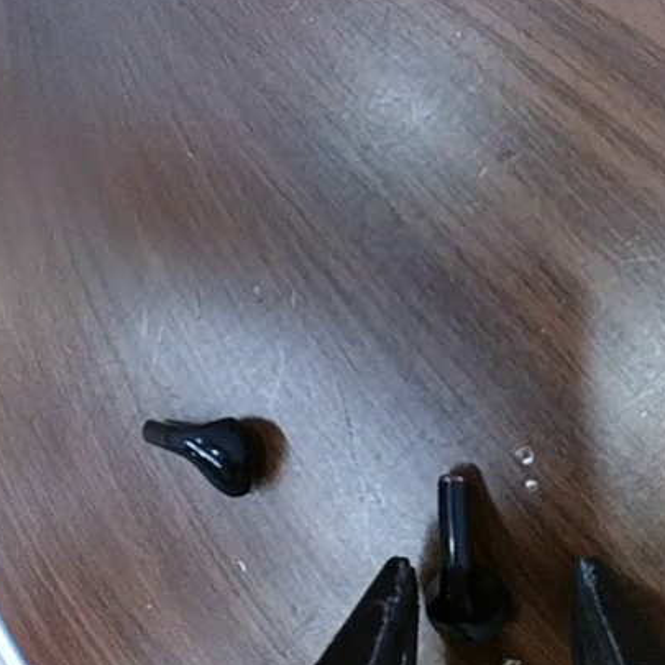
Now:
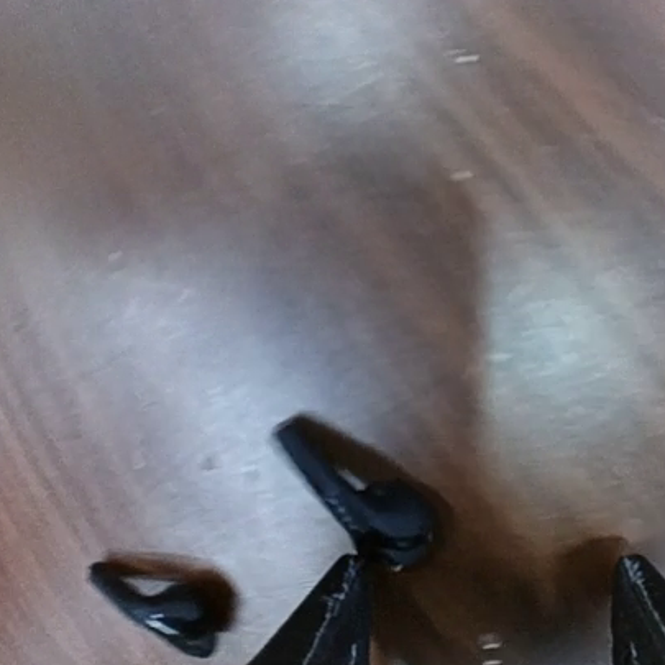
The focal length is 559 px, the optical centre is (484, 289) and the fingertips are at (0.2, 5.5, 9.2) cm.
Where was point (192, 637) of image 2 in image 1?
[232, 473]
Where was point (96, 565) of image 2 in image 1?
[151, 421]
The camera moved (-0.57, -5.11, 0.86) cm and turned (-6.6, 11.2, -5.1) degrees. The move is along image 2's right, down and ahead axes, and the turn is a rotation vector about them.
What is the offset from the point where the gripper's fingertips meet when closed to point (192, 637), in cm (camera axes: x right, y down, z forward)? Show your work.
Same point in image 1: (232, 473)
Lens distortion: too large to triangulate
Depth ≈ 8.3 cm
Right of the camera ≈ -5.7 cm
Down from the camera ≈ 6.8 cm
From the fingertips = (right, down, depth) - fingertips = (-5.7, 6.8, 8.3) - (0.2, 5.5, 9.2) = (-5.9, 1.3, -0.9) cm
Between the fingers? no
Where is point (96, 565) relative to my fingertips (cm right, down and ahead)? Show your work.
Same point in image 1: (151, 421)
Lens distortion: too large to triangulate
Depth ≈ 8.8 cm
Right of the camera ≈ -8.3 cm
Down from the camera ≈ 5.9 cm
From the fingertips = (right, down, depth) - fingertips = (-8.3, 5.9, 8.8) - (0.2, 5.5, 9.2) = (-8.5, 0.4, -0.4) cm
Between the fingers? no
